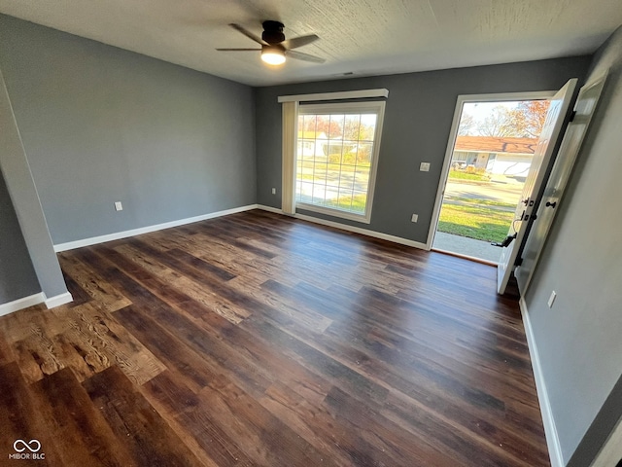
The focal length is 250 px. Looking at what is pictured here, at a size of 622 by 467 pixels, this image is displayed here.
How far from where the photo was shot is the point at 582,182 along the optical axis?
1.77m

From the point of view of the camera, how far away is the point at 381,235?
12.8 feet

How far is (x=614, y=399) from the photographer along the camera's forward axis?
35.7 inches

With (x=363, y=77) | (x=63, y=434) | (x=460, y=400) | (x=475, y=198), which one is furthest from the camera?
(x=475, y=198)

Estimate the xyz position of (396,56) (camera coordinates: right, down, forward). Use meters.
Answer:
(0.91, -1.89, 2.63)

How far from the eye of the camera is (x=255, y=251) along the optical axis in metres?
3.23

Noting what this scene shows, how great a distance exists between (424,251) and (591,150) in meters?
1.99

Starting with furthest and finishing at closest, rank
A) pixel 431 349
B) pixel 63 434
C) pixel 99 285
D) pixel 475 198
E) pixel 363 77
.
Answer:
pixel 475 198, pixel 363 77, pixel 99 285, pixel 431 349, pixel 63 434

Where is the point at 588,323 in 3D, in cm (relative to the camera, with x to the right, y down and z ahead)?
(139, 45, 123)

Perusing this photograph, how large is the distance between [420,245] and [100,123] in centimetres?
444

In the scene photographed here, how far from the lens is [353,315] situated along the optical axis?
6.91 ft

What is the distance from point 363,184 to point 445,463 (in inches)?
135

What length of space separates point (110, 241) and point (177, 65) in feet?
8.53

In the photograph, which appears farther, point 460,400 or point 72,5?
point 72,5

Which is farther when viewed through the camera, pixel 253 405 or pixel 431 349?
pixel 431 349

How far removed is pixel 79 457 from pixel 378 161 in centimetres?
390

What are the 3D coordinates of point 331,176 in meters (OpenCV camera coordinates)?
(0.37, -1.02, 4.38)

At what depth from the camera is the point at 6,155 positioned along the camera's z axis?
63.6 inches

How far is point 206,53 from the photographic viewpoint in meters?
2.88

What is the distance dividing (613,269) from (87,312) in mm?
3351

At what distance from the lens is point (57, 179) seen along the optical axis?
278 centimetres

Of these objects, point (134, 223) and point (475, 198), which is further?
point (475, 198)

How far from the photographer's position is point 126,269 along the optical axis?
2635 millimetres
